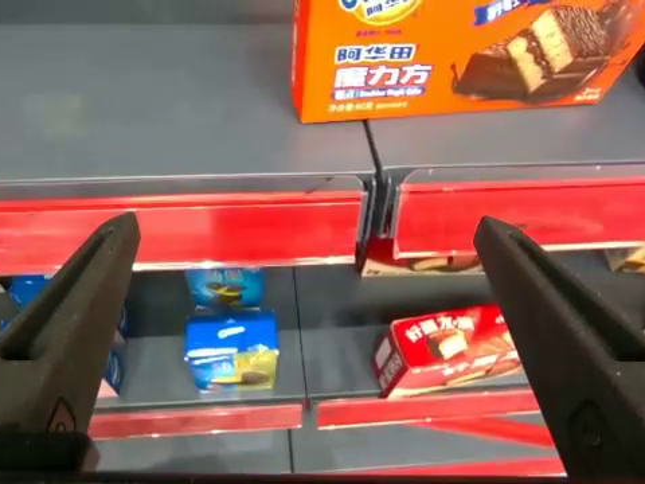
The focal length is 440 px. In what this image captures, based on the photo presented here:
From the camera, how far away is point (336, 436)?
628mm

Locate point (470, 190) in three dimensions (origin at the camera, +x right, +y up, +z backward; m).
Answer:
(0.075, 0.026, -0.232)

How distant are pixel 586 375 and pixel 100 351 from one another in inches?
3.81

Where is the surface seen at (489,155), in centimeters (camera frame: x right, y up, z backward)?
(8.8, 4.6, -24.1)

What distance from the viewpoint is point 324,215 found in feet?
0.742

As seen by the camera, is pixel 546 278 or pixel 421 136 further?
pixel 421 136

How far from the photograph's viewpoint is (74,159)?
211 millimetres

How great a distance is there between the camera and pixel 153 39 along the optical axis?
0.275 metres

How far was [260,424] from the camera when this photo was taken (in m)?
0.575

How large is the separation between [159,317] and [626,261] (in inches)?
27.97

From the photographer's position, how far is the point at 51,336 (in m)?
0.077

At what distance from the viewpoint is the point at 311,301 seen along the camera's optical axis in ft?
2.119

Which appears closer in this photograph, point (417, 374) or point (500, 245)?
point (500, 245)

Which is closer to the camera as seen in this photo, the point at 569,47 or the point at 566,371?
the point at 566,371

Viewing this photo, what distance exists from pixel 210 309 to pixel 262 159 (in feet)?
1.376

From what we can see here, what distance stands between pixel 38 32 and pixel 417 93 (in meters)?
0.243

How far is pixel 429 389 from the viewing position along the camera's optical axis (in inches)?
22.76

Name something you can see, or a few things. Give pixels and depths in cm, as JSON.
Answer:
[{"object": "orange box", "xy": [469, 54], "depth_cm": 22.8}]
